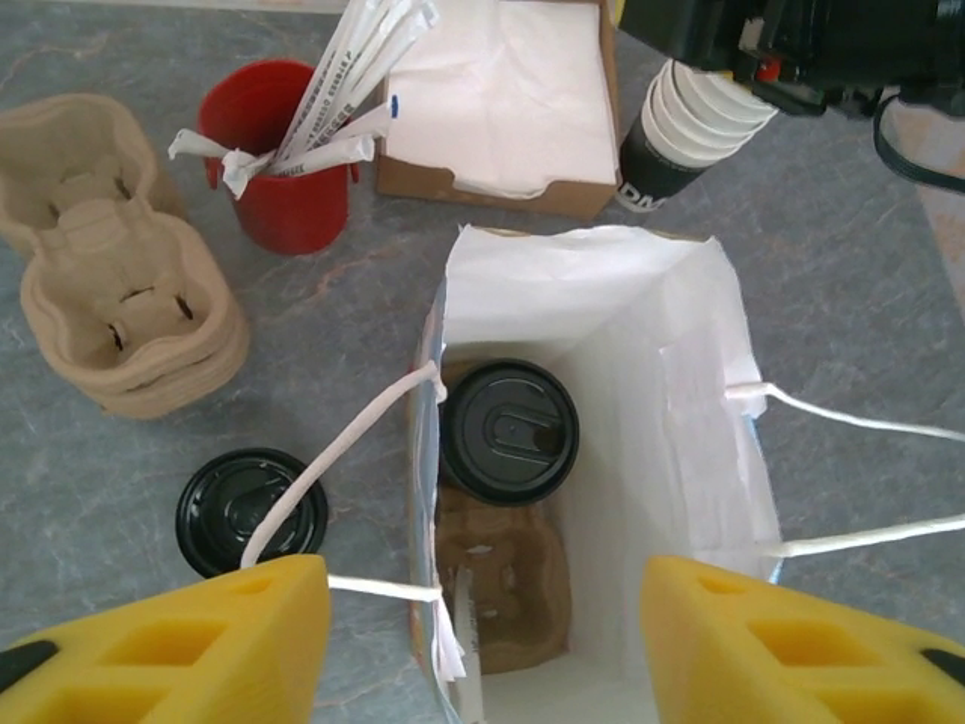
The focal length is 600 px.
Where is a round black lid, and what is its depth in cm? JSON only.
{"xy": [507, 432], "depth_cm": 35.1}
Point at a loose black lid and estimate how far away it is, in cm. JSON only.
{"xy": [251, 510], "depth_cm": 39.2}
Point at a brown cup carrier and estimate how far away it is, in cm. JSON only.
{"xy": [504, 596], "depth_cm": 45.0}
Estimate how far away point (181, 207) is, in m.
0.426
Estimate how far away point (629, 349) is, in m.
0.334
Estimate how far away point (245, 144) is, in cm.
45.0
